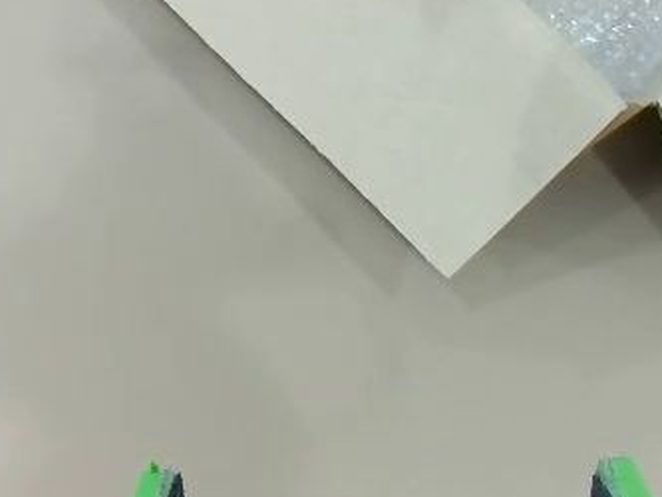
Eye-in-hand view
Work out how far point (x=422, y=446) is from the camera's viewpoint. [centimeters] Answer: About 39.2 cm
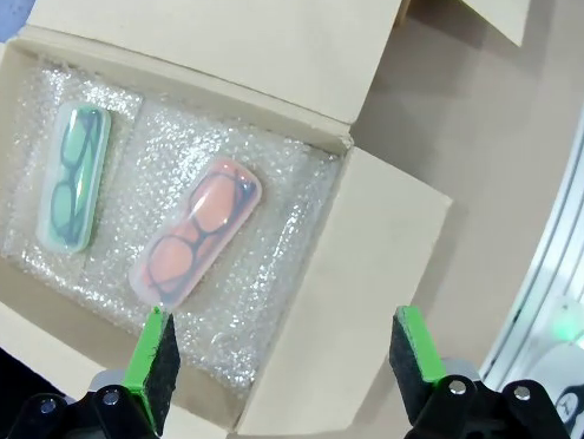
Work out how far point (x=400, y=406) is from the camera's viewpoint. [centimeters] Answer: About 41.7 cm
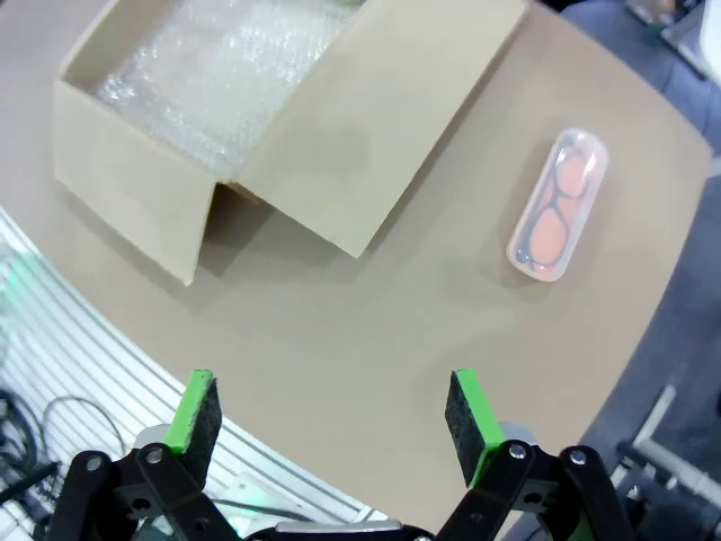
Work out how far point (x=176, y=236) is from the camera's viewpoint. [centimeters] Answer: About 33.1 cm
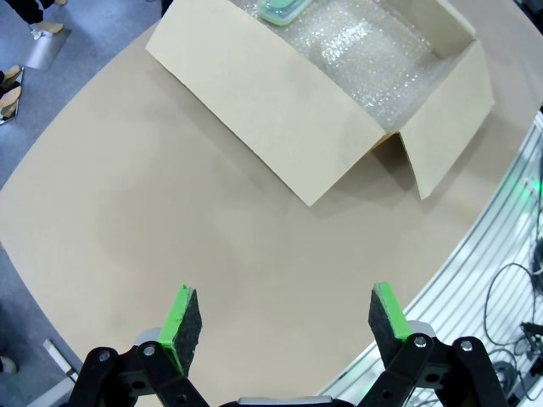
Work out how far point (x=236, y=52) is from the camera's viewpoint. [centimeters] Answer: About 34.7 cm
